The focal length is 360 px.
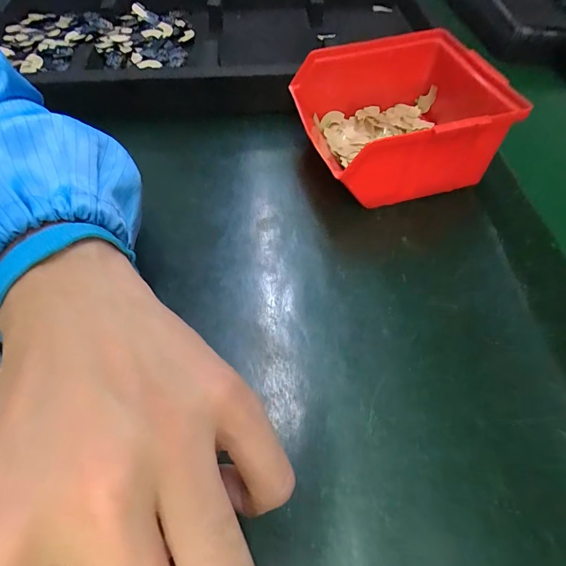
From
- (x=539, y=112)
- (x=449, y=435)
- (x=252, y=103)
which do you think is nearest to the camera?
(x=449, y=435)

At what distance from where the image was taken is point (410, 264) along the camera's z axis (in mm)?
252

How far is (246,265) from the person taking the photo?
0.24m

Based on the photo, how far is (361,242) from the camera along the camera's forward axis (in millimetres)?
259

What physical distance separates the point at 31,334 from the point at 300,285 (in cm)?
15.0

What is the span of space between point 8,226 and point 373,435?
0.20 meters

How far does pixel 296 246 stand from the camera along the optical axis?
259 mm

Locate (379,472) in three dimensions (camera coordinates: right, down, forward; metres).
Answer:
(0.049, 0.095, 0.181)

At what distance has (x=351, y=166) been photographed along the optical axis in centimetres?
22.4

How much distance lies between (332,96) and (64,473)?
309mm

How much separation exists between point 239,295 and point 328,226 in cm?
9.0

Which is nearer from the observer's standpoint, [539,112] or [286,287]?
[286,287]

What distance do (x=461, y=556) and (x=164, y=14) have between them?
0.55 m

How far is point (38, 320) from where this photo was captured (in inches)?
5.02

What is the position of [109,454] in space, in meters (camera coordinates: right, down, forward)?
(-0.044, 0.044, 0.092)

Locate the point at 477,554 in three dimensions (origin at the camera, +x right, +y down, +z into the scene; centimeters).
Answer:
(8.8, 12.3, 16.2)

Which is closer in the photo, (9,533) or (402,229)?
(9,533)

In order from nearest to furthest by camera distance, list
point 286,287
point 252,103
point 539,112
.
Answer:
point 286,287 → point 252,103 → point 539,112

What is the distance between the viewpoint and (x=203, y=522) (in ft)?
0.31

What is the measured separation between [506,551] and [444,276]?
0.502ft

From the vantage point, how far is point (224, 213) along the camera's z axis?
0.27 m

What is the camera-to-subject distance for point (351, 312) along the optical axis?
9.00 inches

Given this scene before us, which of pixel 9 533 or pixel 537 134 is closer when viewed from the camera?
pixel 9 533
